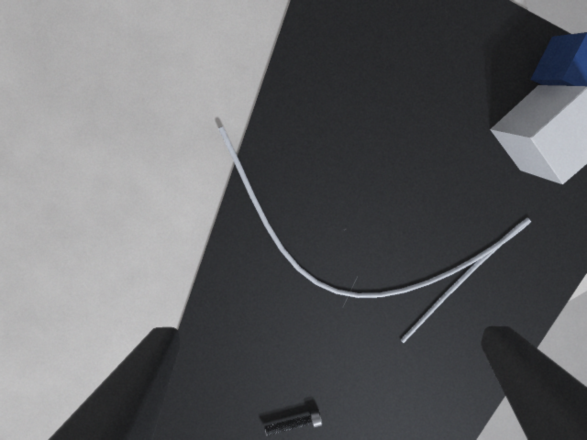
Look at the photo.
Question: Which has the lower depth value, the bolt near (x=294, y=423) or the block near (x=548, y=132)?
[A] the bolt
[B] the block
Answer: B

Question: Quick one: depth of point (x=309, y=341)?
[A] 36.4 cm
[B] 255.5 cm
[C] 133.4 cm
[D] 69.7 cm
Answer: A

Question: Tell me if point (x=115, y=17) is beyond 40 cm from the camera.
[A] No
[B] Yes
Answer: A

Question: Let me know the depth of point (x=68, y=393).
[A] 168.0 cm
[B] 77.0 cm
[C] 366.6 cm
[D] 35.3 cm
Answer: D

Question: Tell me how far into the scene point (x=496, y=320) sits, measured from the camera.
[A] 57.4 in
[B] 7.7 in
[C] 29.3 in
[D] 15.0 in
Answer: D

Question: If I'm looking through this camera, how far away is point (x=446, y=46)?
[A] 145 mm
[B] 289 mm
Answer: B

